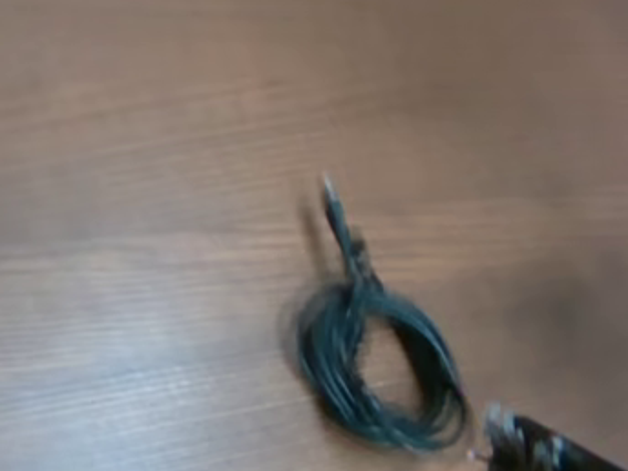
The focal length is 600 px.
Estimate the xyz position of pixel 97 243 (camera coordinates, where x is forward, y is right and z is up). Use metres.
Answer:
(0.334, -0.127, -0.005)

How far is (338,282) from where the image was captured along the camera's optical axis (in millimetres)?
399

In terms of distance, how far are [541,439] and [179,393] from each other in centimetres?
25.8

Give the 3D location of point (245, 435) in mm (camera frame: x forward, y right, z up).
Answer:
(324, -38, -109)

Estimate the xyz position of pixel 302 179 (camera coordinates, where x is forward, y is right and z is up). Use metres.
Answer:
(0.426, -0.010, 0.040)

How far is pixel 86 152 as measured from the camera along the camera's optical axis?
359mm

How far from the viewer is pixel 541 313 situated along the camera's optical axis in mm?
467

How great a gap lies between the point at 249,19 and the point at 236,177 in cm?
15.9

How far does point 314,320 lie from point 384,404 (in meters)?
0.066

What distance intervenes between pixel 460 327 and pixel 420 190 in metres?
0.109

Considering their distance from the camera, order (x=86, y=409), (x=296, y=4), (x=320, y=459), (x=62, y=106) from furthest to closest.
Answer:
(x=296, y=4) > (x=62, y=106) > (x=320, y=459) > (x=86, y=409)

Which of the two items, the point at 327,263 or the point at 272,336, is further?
the point at 327,263

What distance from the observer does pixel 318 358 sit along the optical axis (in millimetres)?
348

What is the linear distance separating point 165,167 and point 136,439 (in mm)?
172

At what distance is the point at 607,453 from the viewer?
43.2cm

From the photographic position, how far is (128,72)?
0.403m

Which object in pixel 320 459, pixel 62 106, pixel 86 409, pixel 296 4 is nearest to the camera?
pixel 86 409

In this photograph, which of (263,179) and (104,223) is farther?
(263,179)

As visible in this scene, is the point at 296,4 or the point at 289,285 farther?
the point at 296,4

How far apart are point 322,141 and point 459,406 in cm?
20.5

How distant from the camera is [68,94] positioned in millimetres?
372

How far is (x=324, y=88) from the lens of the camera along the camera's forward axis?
48.0 centimetres

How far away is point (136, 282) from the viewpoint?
1.098ft
